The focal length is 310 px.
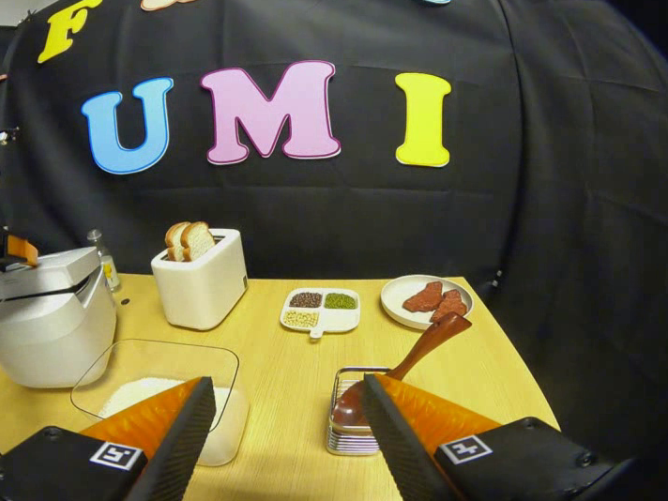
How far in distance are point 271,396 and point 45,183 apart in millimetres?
964

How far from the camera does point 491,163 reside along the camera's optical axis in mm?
781

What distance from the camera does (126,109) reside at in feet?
1.983

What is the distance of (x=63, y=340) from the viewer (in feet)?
0.917

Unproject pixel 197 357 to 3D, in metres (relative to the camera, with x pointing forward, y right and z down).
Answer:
(0.345, -0.174, 0.163)

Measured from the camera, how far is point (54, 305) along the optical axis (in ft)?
0.904

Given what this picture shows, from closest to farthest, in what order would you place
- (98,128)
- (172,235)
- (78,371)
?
1. (78,371)
2. (172,235)
3. (98,128)

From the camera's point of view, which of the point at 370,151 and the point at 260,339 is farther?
the point at 370,151

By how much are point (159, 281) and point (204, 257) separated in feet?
0.336

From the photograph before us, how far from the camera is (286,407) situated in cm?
36.0

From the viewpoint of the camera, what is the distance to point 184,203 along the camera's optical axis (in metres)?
0.743

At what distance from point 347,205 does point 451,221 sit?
1.036 ft

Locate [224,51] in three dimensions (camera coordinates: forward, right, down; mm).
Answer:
(594, -261, -606)

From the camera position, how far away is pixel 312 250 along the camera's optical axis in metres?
0.830

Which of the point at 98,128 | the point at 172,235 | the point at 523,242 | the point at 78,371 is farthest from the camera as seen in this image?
the point at 523,242

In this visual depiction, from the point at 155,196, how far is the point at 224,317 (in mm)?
455

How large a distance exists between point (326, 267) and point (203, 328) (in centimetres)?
41.7

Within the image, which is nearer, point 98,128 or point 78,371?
point 78,371

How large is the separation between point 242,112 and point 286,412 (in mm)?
746

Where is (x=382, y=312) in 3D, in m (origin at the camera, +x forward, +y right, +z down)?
(0.591, 0.100, 0.141)

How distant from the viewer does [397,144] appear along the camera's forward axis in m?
0.741

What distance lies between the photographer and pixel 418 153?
2.476 ft
